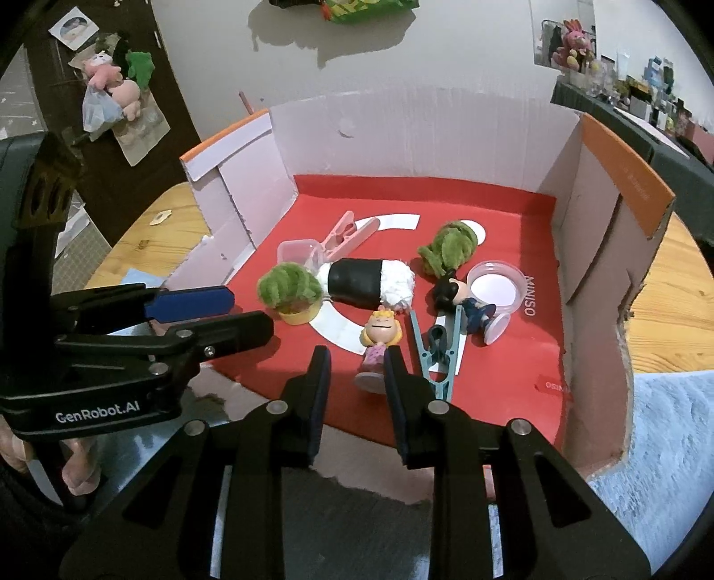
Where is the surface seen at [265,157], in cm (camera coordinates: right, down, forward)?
(-8.7, -12.3, 23.7)

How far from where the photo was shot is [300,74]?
0.939 m

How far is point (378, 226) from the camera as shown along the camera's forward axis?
0.752 ft

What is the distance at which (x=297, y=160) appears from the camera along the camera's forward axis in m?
0.256

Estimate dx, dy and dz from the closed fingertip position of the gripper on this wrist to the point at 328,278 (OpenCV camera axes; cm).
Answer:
(-1.8, -4.1, 4.8)

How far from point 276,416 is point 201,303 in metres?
0.109

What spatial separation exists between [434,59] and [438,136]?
3.187 feet

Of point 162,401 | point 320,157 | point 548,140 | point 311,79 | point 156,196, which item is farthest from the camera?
point 156,196

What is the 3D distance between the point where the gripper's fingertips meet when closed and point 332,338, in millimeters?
41

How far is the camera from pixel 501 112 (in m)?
0.153

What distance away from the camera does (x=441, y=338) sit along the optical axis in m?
0.141

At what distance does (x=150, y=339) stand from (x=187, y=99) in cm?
173.7

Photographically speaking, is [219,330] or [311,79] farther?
[311,79]

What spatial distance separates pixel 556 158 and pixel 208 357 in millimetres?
257

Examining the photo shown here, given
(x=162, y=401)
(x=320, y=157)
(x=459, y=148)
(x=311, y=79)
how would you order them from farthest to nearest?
(x=311, y=79) → (x=320, y=157) → (x=459, y=148) → (x=162, y=401)

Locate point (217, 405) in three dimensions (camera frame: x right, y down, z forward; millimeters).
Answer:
(-88, 78, 148)

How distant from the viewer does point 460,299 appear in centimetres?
15.3

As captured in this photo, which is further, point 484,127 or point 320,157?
point 320,157

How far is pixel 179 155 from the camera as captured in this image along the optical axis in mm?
1213

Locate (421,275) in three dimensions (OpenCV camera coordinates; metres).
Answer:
(0.047, -0.006, 0.190)

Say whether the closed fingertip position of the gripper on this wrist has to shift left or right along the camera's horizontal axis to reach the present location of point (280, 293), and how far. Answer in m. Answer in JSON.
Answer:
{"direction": "left", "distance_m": 0.046}

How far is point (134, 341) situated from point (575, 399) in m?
0.205

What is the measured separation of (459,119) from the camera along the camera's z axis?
0.173 meters

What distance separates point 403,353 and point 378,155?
0.171 meters

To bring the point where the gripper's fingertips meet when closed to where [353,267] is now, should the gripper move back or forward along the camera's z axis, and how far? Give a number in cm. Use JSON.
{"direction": "forward", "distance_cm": 4.8}

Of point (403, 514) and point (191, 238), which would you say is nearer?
point (403, 514)

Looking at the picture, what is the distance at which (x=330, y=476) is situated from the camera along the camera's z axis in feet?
0.378
